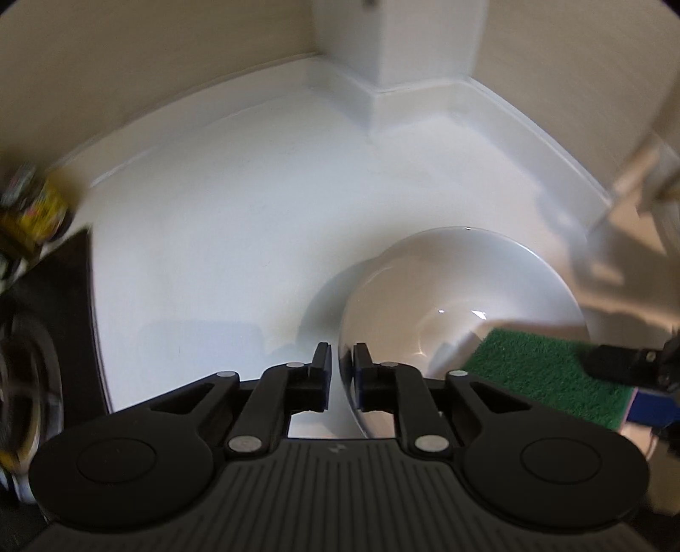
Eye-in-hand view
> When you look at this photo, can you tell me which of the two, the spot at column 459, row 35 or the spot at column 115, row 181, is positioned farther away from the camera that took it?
The spot at column 115, row 181.
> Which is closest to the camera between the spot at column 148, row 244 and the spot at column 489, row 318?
The spot at column 489, row 318.
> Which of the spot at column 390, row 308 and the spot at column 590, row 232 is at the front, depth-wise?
The spot at column 390, row 308.
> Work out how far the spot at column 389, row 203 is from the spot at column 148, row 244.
Around 24.1 cm.
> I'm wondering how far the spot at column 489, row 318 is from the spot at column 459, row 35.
Around 32.0 cm.
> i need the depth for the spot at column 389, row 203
Around 29.8 cm.
